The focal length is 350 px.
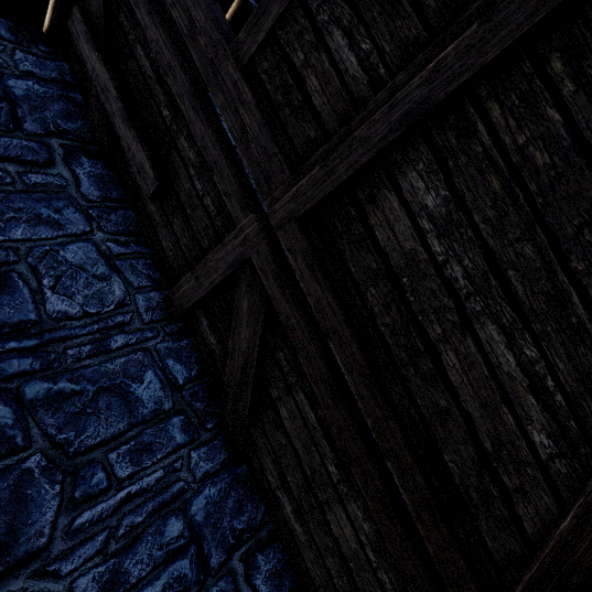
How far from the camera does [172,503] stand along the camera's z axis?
2477mm

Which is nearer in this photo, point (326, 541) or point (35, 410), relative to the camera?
point (35, 410)

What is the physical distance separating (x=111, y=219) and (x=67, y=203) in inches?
12.9

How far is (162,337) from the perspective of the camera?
2.97 m

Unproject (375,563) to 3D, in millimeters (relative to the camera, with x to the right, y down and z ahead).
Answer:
(538, 1812, 2292)

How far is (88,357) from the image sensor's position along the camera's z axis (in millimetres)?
2533

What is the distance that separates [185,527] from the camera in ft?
8.09

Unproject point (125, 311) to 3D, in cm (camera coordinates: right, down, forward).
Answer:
(-136, 13, 285)

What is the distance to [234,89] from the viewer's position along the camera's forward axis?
2.21 meters

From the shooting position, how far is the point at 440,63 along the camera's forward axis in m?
1.49

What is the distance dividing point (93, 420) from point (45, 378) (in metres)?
0.40

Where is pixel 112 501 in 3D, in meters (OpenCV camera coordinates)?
(-1.18, 1.33, 2.26)

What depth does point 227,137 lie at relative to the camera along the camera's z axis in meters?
2.47

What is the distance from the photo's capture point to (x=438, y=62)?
1490 millimetres

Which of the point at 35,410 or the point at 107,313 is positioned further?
the point at 107,313

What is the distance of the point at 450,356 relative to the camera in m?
1.75

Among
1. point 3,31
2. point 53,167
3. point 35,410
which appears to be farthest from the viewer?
point 3,31

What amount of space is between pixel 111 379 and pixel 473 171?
2611 mm

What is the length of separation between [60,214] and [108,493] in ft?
6.86

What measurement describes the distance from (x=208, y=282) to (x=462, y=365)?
1823 mm

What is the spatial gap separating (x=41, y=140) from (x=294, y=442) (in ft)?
10.4

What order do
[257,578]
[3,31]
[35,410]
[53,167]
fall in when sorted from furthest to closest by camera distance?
[3,31] → [53,167] → [257,578] → [35,410]

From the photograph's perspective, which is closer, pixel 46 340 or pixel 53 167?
pixel 46 340
